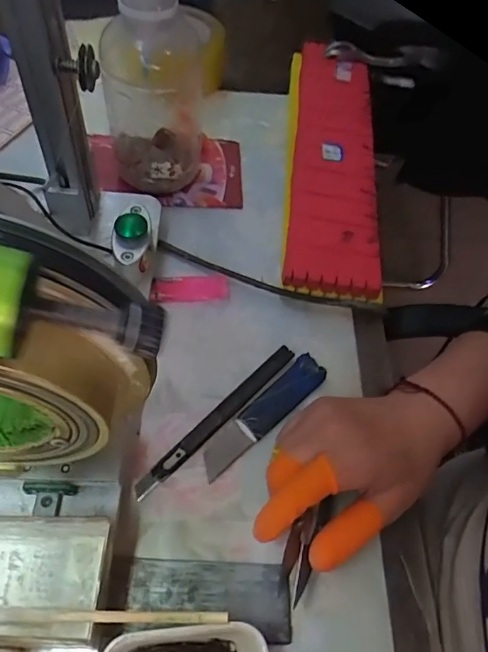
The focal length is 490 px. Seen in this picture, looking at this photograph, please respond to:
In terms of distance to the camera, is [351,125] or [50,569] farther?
[351,125]

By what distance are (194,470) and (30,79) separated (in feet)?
0.824

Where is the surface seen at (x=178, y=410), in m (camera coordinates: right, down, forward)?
(-0.044, 0.056, 0.326)

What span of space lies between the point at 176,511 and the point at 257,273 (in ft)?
0.616

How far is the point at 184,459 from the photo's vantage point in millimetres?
306

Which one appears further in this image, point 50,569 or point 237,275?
point 237,275

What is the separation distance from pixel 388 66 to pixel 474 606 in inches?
20.32

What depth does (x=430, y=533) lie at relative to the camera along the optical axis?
34.2 cm

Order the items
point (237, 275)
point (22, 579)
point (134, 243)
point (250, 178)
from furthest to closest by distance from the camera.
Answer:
point (250, 178)
point (237, 275)
point (134, 243)
point (22, 579)

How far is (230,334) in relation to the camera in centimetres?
36.5

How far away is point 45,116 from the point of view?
0.999 feet

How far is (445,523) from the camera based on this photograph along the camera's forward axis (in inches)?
13.32

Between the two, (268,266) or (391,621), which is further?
(268,266)

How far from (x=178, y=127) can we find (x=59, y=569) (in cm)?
35.9

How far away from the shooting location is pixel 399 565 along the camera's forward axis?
28.6 centimetres

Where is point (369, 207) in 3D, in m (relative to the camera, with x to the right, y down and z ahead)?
(0.105, -0.098, 0.409)

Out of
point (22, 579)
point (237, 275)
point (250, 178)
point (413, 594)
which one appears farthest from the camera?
point (250, 178)

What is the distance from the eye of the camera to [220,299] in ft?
1.245

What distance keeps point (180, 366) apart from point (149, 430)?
0.052 m

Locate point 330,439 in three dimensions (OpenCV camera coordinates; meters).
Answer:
(0.048, 0.064, 0.274)

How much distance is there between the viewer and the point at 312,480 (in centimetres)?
25.7

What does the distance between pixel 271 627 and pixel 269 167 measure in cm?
38.0

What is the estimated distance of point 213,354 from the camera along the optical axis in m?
0.354
